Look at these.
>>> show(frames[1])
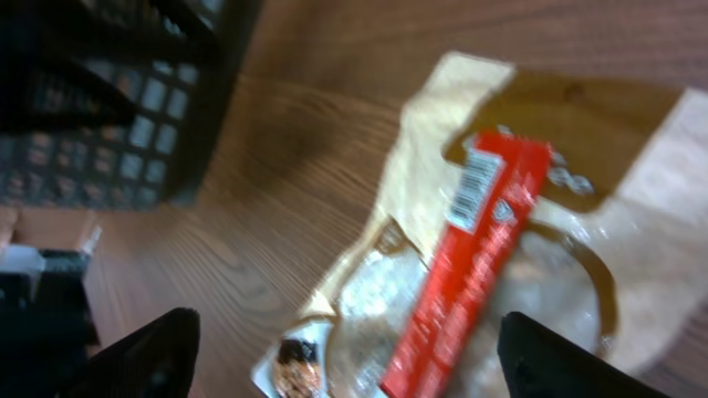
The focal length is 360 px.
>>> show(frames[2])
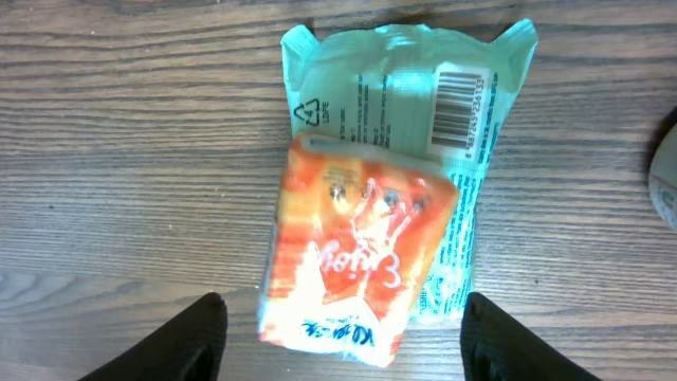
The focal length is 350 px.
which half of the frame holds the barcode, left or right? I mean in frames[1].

right

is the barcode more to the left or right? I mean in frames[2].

right

